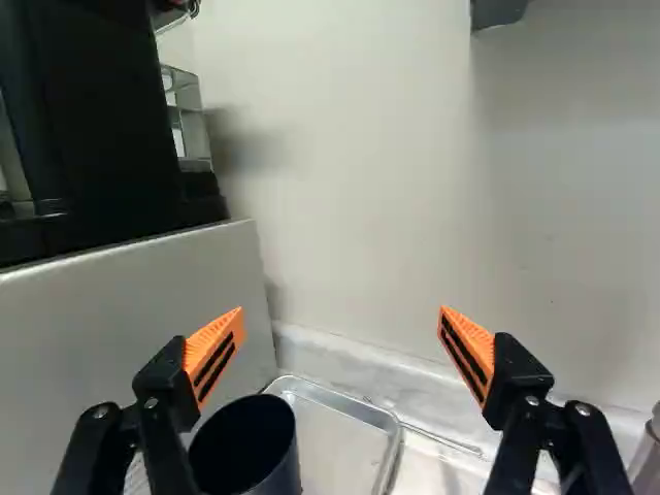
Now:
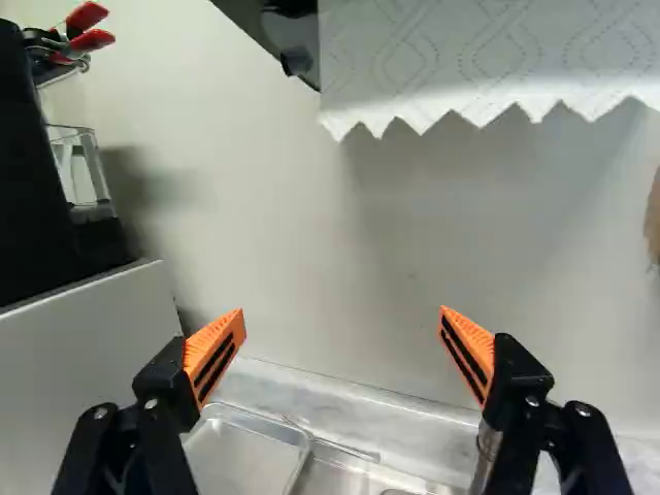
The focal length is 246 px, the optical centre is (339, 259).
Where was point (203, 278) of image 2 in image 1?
[285, 245]
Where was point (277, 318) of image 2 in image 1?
[364, 288]
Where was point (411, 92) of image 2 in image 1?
out of view
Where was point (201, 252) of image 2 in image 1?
[286, 216]
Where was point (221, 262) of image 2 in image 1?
[306, 227]
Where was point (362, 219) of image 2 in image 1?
[489, 169]
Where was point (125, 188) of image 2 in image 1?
[213, 152]
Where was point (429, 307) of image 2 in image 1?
[567, 277]
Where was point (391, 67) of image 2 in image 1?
out of view
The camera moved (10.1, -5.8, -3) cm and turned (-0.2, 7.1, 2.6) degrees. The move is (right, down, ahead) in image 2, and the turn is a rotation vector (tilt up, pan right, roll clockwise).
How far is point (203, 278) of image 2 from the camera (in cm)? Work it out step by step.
Match in image 1: (285, 245)
Lens distortion: small
Without the rotation = (285, 245) rotated by (0.2, -7.1, -2.6) degrees = (251, 247)
Disparity in x = 251 - 203 = 48 px
Pixels from centre = 251 - 339 = -88 px
Depth = (focal length * move right - pixels from centre * move ahead) / disparity = (246 * 10.1 - (-88) * (-3)) / 48 = (2484.6 - 264) / 48 = 2220.6 / 48 = 46.3 cm
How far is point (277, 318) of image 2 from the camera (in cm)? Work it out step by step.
Match in image 1: (364, 288)
Lens distortion: small
Without the rotation = (364, 288) rotated by (0.2, -7.1, -2.6) degrees = (335, 287)
Disparity in x = 335 - 277 = 58 px
Pixels from centre = 335 - 339 = -4 px
Depth = (focal length * move right - pixels from centre * move ahead) / disparity = (246 * 10.1 - (-4) * (-3)) / 58 = (2484.6 - 12) / 58 = 2472.6 / 58 = 42.6 cm
